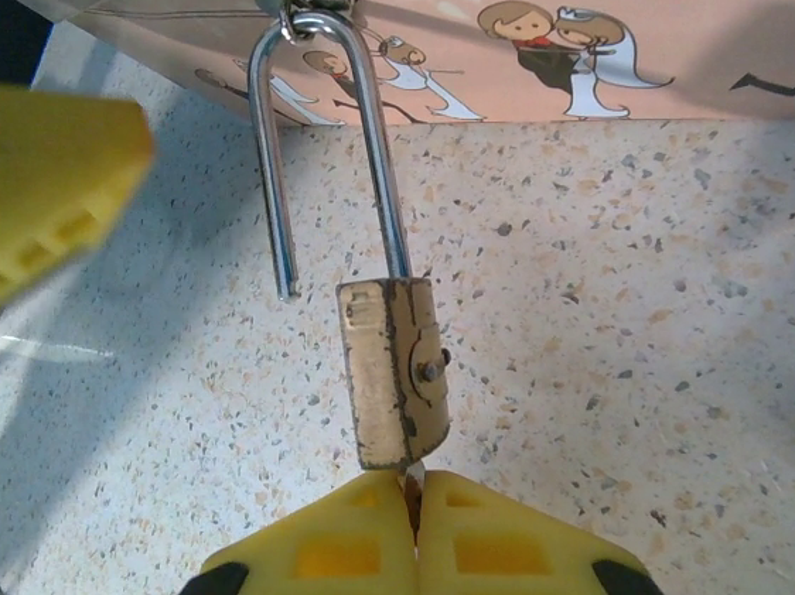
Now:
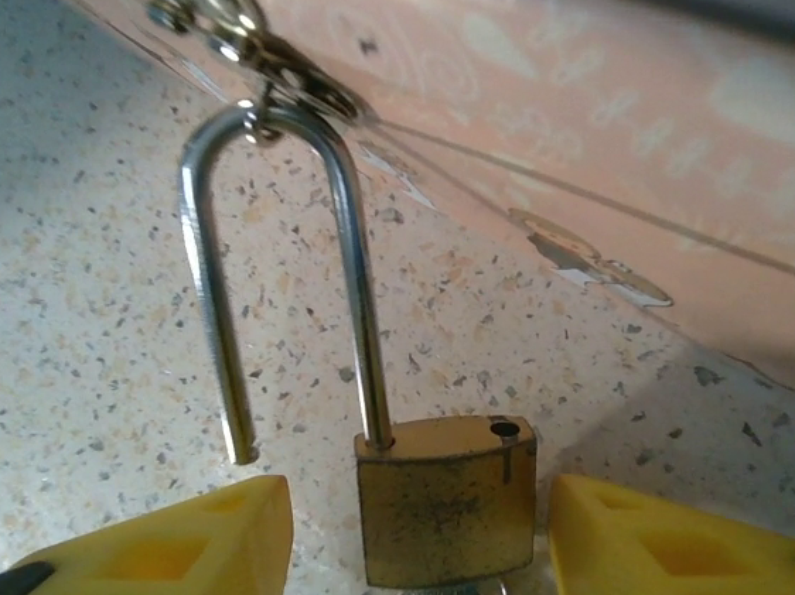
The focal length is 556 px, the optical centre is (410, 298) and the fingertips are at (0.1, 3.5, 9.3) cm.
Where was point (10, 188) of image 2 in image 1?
[212, 255]
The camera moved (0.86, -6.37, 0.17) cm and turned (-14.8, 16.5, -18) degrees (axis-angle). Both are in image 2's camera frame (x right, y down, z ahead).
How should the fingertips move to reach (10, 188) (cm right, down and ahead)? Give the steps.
In image 1: (212, 255)
Lens distortion: small
Without the rotation = (212, 255) rotated by (14.8, -16.5, 18) degrees = (38, -21)
Parallax in y = -21 - 188 = -209 px
Pixels from centre = -21 - 298 = -319 px
Depth = (focal length · move down - pixels from centre · move ahead) / parallax = (556 · (-6.37) - (-319) · 0.17) / (-209) = (-3541.72 - (-54.23)) / (-209) = -3487.49 / (-209) = 16.7 cm
Right of the camera ≈ -12.2 cm
Down from the camera ≈ -3.3 cm
Offset = (right, down, depth) - fingertips = (-12.2, -3.3, 16.7) - (0.1, 3.5, 9.3) = (-12.3, -6.8, 7.4) cm
Is that point where the fingertips would close? no
